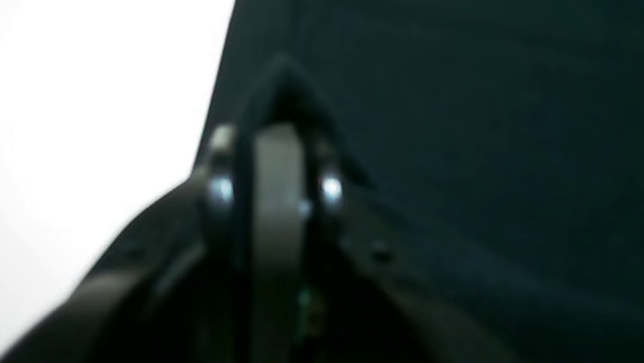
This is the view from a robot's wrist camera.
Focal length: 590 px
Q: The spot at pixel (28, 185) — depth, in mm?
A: 208
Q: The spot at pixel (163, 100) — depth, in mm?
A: 232
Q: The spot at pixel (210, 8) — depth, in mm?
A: 256
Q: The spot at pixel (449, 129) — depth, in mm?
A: 239
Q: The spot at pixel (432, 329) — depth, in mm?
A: 72
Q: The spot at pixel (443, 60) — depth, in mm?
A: 256
